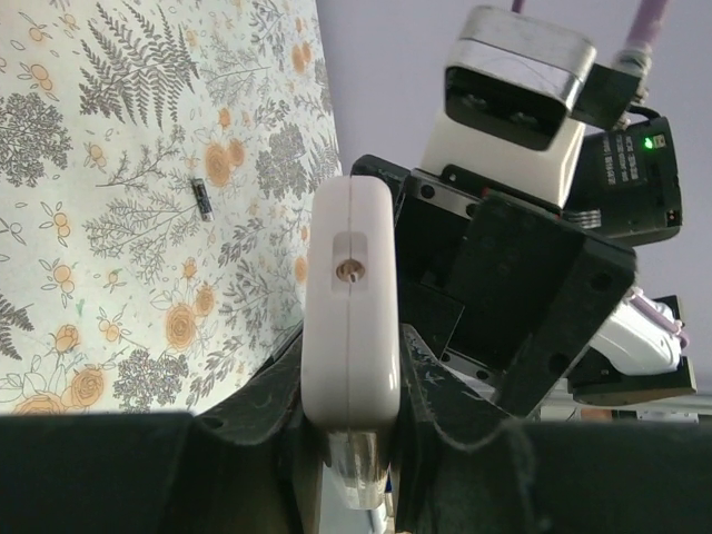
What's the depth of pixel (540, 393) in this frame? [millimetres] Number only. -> 176
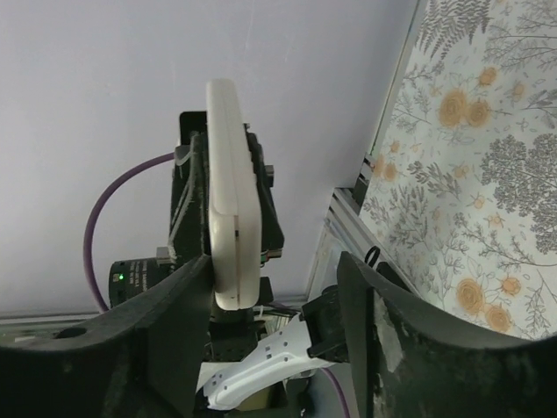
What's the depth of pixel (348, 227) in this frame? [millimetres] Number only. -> 693
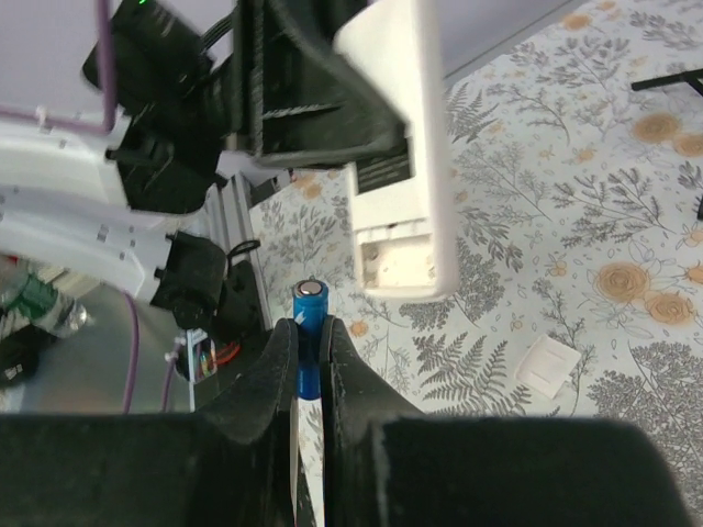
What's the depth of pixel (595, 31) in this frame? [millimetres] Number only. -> 613
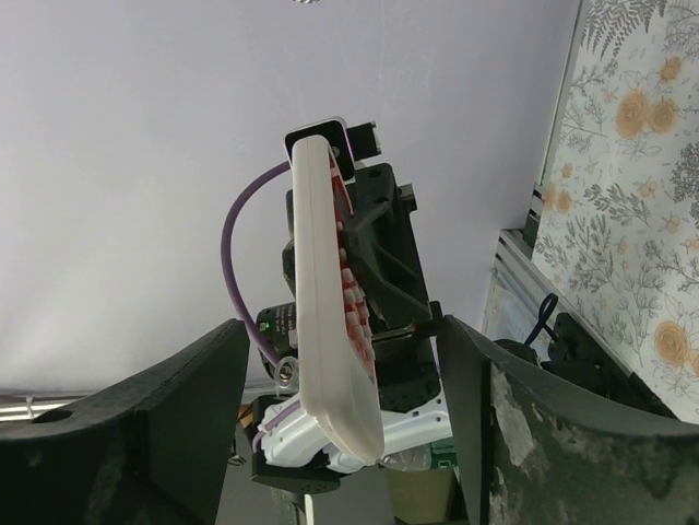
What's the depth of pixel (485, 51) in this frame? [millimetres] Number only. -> 625
